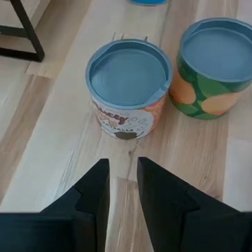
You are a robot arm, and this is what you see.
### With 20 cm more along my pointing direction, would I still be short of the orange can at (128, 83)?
no

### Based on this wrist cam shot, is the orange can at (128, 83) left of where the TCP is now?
no

